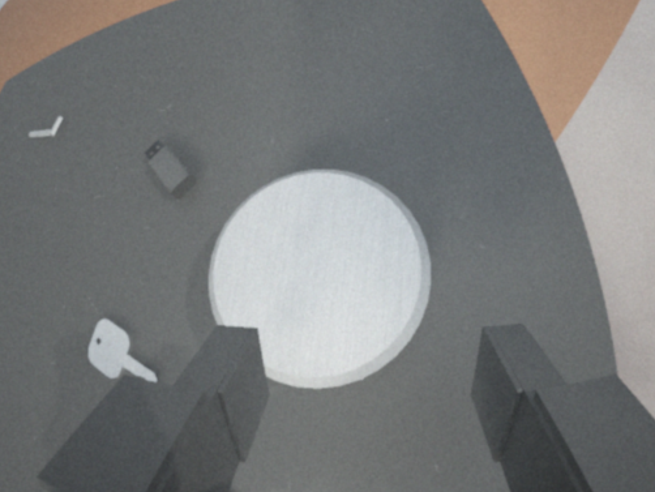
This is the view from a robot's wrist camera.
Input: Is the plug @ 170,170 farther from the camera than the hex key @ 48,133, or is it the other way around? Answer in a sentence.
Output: Given the plug @ 170,170 and the hex key @ 48,133, the farther one from the lens is the hex key.
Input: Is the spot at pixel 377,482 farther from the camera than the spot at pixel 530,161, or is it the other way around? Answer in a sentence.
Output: Given the spot at pixel 377,482 and the spot at pixel 530,161, the farther one from the lens is the spot at pixel 530,161.
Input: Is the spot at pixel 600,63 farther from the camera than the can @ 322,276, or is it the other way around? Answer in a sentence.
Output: Given the spot at pixel 600,63 and the can @ 322,276, the farther one from the lens is the spot at pixel 600,63.
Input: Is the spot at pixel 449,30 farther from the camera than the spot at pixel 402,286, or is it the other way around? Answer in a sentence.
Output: Given the spot at pixel 449,30 and the spot at pixel 402,286, the farther one from the lens is the spot at pixel 449,30.
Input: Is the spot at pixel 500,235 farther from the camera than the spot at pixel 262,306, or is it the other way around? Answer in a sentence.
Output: Given the spot at pixel 500,235 and the spot at pixel 262,306, the farther one from the lens is the spot at pixel 500,235.
